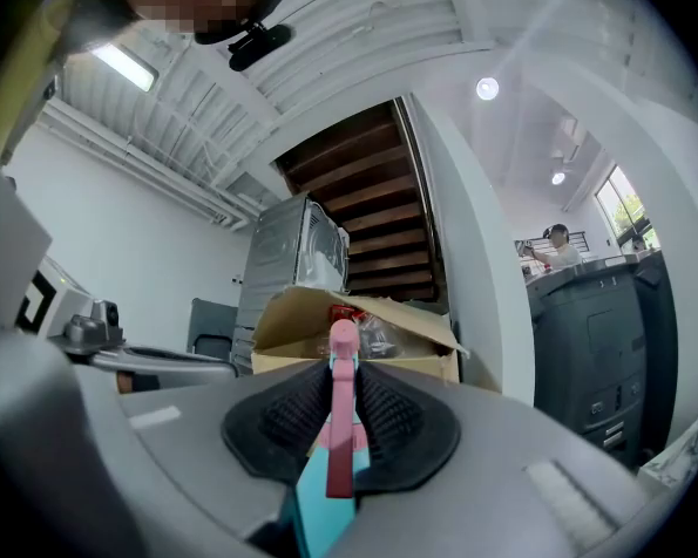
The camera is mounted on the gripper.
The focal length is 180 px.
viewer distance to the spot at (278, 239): 39.2 in.
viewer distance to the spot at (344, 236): 54.4 in.
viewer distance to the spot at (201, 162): 59.3 in.
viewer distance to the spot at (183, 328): 62.9 in.
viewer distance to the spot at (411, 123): 51.6 in.
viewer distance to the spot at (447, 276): 74.4 in.
